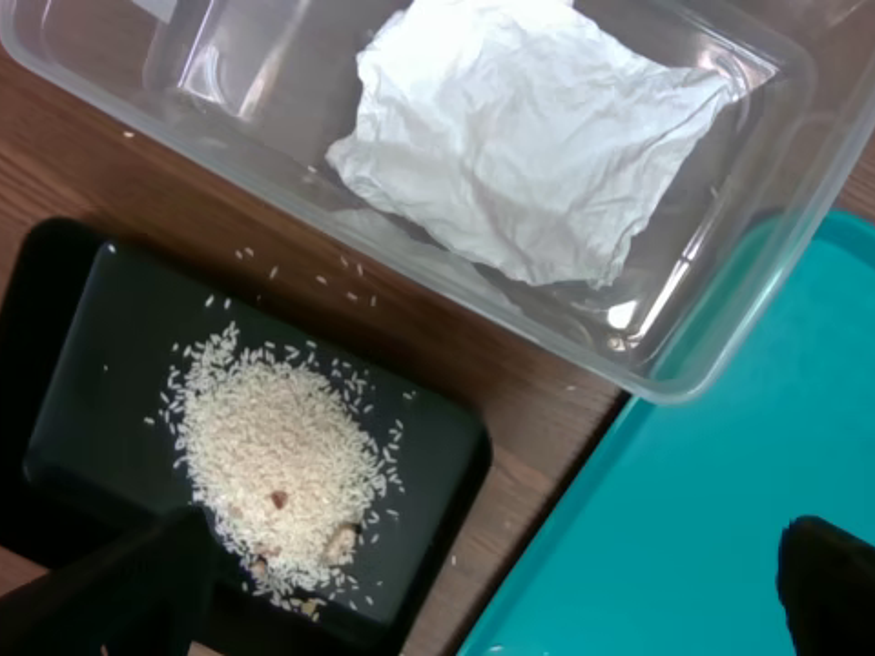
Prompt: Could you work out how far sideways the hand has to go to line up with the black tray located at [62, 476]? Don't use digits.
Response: twenty-seven centimetres left

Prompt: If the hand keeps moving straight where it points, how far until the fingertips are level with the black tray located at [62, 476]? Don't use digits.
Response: twenty-two centimetres

